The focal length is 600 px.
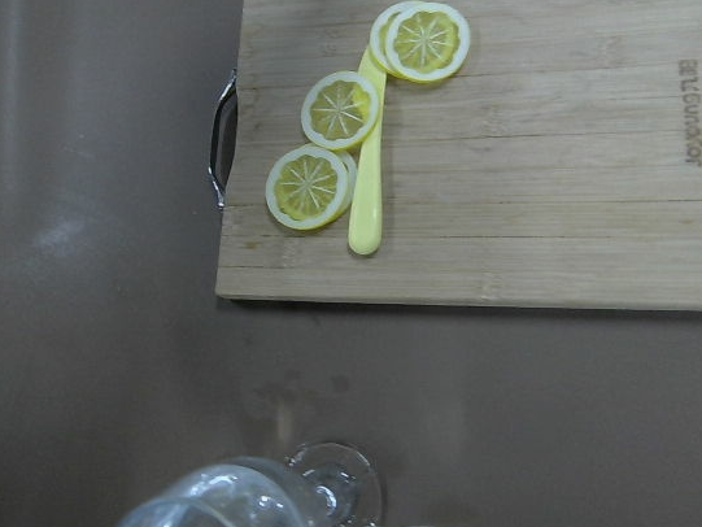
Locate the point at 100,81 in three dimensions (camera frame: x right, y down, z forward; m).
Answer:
(-0.208, -0.152, 0.498)

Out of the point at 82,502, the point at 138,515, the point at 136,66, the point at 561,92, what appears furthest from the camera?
the point at 136,66

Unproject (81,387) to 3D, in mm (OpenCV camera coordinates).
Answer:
(-200, 92, 443)

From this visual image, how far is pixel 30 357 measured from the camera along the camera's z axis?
45.8cm

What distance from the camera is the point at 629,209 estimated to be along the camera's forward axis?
0.366 m

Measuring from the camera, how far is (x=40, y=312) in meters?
0.464

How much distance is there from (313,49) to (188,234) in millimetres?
165

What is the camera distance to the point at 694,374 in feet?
1.149

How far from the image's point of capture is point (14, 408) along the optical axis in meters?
0.451

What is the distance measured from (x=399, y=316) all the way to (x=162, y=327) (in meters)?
0.174

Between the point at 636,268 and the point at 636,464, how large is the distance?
0.374 ft

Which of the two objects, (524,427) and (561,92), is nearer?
(524,427)

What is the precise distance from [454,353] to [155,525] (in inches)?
9.36

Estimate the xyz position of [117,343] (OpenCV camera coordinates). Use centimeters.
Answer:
(-17.3, 5.9, 44.4)

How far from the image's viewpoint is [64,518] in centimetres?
42.4

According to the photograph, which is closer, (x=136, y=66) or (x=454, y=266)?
(x=454, y=266)

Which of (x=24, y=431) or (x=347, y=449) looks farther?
(x=24, y=431)

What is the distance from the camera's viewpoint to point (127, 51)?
1.634 feet

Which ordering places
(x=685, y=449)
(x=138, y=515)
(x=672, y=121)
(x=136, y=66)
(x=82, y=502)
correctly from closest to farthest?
1. (x=138, y=515)
2. (x=685, y=449)
3. (x=672, y=121)
4. (x=82, y=502)
5. (x=136, y=66)

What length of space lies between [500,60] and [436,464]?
0.270 metres

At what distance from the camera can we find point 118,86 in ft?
1.616

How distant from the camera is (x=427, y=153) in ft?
1.336

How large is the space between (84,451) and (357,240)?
24.9 cm
